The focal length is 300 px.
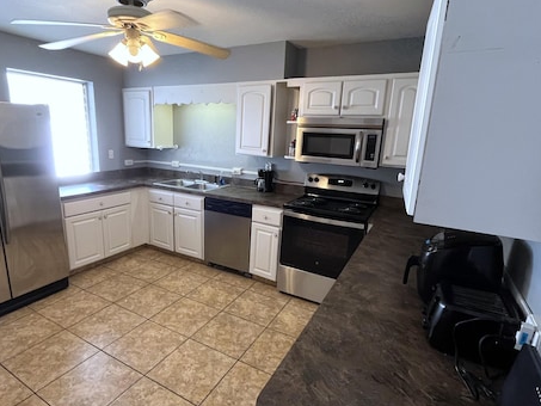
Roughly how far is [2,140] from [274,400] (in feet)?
9.03

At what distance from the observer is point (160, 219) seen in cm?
372

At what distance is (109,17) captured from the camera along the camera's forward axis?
5.57 ft

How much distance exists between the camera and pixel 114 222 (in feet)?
11.2

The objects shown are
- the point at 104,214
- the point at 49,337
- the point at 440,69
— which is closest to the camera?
the point at 440,69

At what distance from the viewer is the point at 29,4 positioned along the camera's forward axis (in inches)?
82.1

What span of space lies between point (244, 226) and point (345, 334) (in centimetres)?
219

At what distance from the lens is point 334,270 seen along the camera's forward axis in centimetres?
281

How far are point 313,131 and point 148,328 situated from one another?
90.3 inches

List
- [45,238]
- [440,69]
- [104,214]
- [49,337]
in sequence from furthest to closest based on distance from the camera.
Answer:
1. [104,214]
2. [45,238]
3. [49,337]
4. [440,69]

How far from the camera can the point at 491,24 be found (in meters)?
0.78

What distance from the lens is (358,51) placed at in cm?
303

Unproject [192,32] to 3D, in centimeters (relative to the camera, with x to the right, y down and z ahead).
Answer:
(-75, -162, 279)

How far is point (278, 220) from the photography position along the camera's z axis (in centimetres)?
299

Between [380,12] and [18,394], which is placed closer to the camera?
[18,394]

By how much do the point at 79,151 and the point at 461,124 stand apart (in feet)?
13.4

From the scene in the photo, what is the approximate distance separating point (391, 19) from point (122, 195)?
3.19 m

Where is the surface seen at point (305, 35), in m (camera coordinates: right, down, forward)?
(0.31, -1.56, 2.83)

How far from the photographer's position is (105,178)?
3849 millimetres

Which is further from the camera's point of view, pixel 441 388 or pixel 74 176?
pixel 74 176

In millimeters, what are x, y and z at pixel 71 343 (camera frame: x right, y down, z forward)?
(-1509, 1057, 2137)

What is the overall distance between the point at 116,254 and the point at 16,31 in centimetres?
252

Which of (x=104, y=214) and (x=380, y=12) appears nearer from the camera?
(x=380, y=12)
